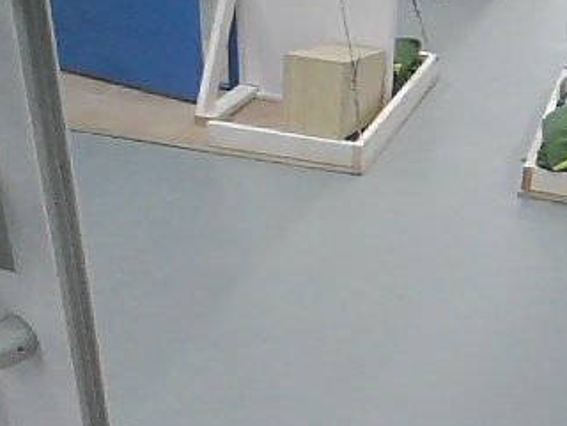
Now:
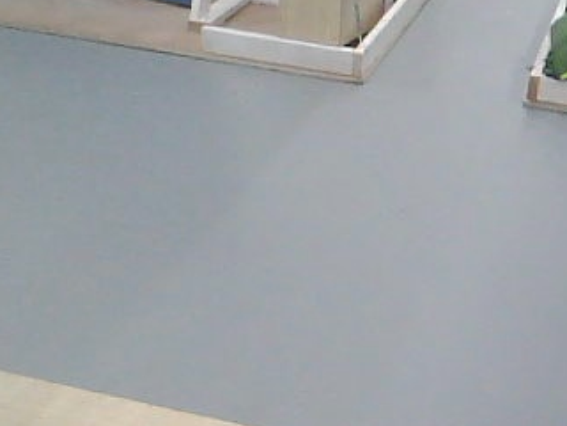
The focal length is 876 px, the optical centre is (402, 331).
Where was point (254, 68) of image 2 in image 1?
[256, 160]
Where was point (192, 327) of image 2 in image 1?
[191, 414]
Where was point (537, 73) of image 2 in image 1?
[531, 165]
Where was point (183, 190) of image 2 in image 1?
[185, 278]
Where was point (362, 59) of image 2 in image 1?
[361, 151]
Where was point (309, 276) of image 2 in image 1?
[308, 362]
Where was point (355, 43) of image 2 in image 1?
[355, 137]
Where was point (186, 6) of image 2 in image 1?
[193, 101]
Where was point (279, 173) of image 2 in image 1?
[279, 261]
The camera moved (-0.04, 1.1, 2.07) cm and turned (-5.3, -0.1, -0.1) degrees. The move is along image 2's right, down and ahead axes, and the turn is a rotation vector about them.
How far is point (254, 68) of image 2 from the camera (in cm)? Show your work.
Match in image 1: (256, 160)
Lens distortion: small
Corrected for the turn = (256, 160) rotated by (5.3, 0.1, 0.1) degrees = (255, 74)
Shift in y = 74 − 68 = 6 px, too small to triangulate
Estimated depth ≈ 271.2 cm
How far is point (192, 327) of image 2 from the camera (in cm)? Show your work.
Match in image 1: (191, 414)
Lens distortion: small
Corrected for the turn = (191, 414) rotated by (5.3, 0.1, 0.1) degrees = (193, 332)
Shift in y = 332 − 327 = 5 px, too small to triangulate
Estimated depth ≈ 169.5 cm
